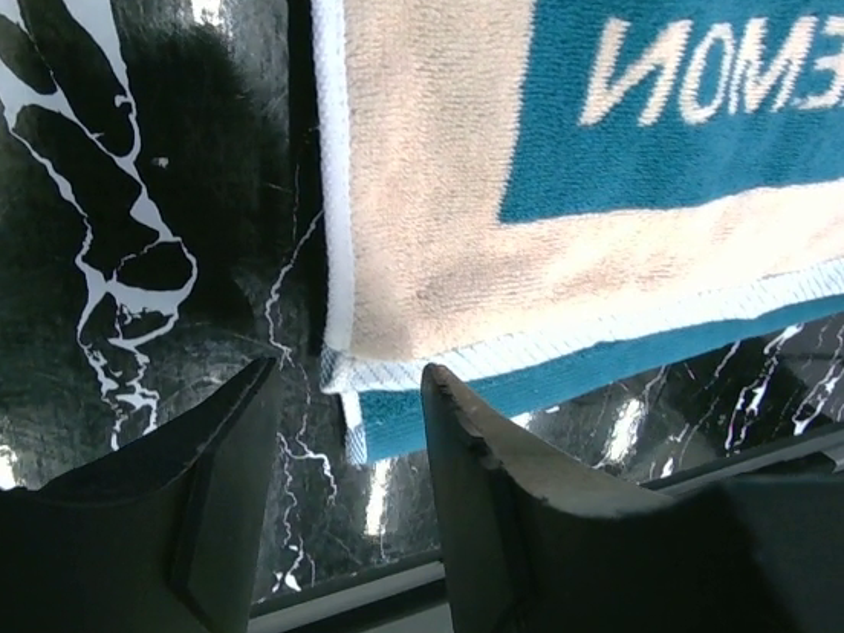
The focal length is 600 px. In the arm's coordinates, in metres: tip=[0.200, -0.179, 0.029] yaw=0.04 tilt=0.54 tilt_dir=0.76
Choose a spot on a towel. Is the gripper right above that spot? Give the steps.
Towel: pixel (584, 156)
Going straight down, the gripper lands at: (333, 358)
Offset right in the image ≈ 0.071 m
Offset up in the image ≈ 0.047 m
Image right, in the arm's axes = (cos(yaw), sin(yaw)) = (cos(0.04), sin(0.04)) = (0.999, 0.040)
Image up, in the arm's axes = (-sin(yaw), cos(yaw)) = (-0.040, 0.999)
Move = offset right × image right + offset up × image up = 0.071 × (0.999, 0.040) + 0.047 × (-0.040, 0.999) = (0.069, 0.050) m
Target = tip + move = (0.200, -0.179) + (0.069, 0.050) = (0.269, -0.129) m
Distance to move = √(0.069² + 0.050²) = 0.085 m
Lined up (within 0.02 m)? 0.085 ≥ 0.02, so no
